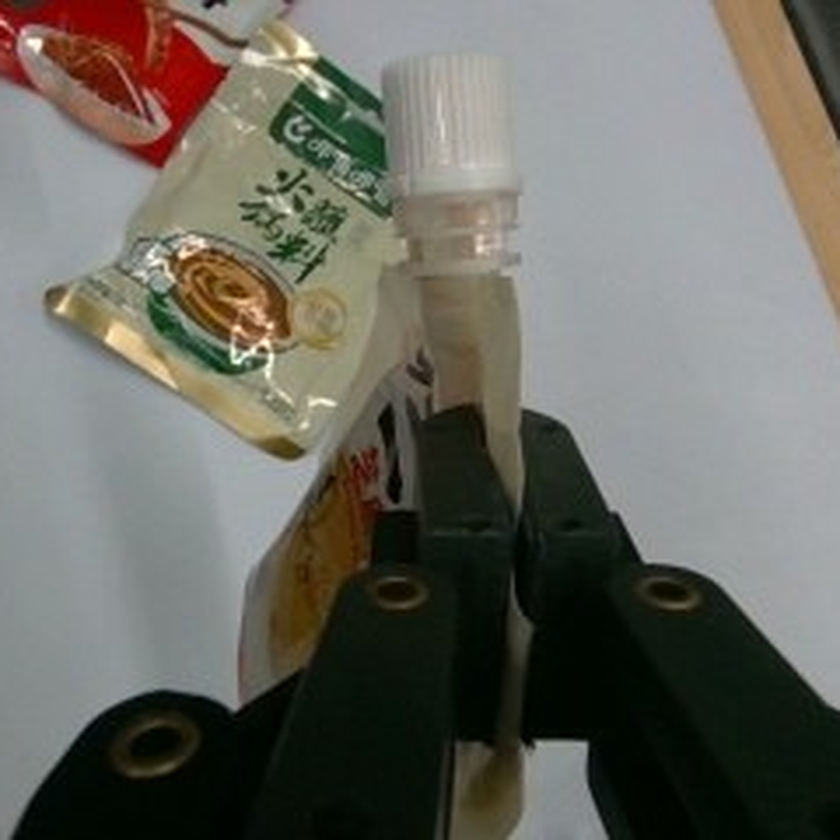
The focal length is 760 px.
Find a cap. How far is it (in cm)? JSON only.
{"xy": [449, 92], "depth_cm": 10.2}
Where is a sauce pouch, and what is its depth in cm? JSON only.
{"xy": [124, 61], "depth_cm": 34.0}
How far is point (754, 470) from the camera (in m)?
0.399
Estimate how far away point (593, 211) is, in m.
0.416
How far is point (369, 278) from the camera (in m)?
0.362
